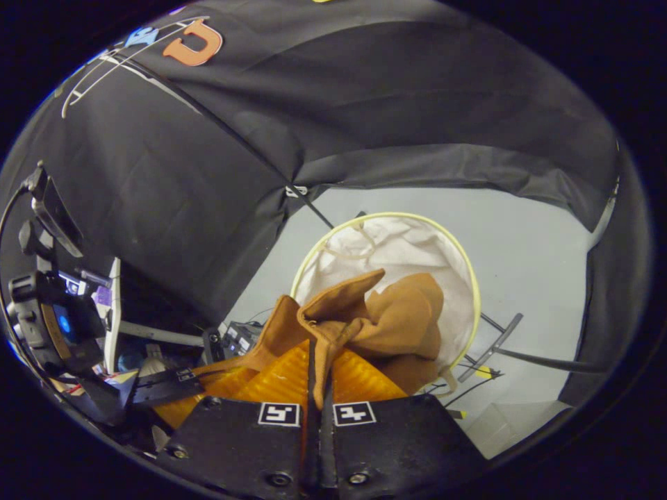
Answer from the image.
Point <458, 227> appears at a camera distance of 68 cm.
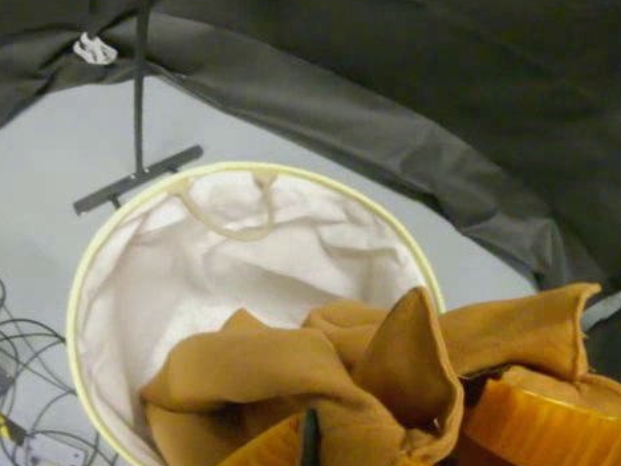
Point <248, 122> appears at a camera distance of 104 cm.
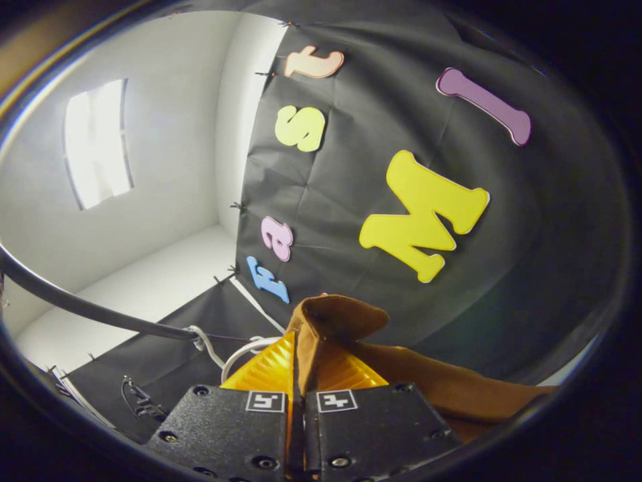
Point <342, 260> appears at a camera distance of 79 cm.
